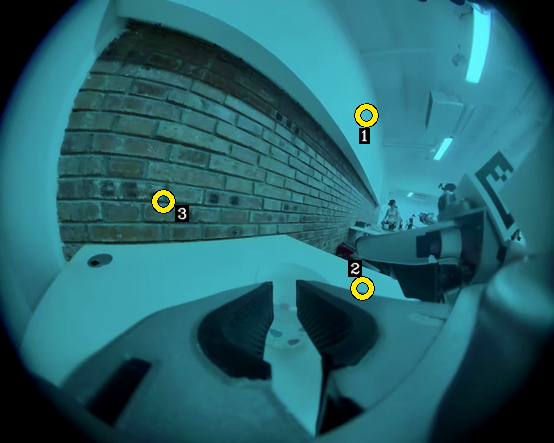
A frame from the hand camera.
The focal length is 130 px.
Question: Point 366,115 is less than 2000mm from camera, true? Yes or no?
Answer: yes

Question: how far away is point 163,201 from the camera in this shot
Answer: about 302mm

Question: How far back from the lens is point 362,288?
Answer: about 293mm

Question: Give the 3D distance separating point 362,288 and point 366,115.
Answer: about 1718mm

